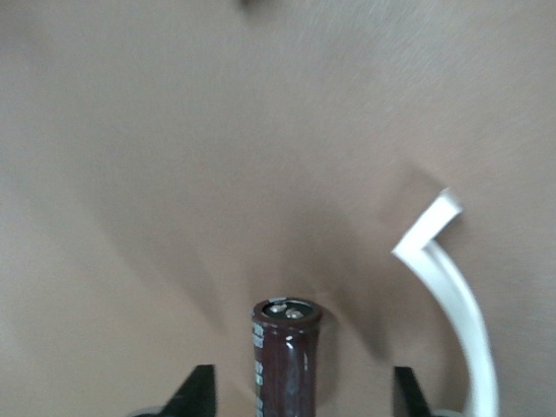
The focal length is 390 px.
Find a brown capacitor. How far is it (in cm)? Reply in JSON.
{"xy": [285, 323], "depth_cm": 16.0}
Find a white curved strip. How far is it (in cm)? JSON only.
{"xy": [420, 253], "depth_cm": 13.9}
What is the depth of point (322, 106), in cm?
15.9
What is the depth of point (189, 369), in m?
0.207
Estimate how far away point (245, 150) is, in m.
0.172
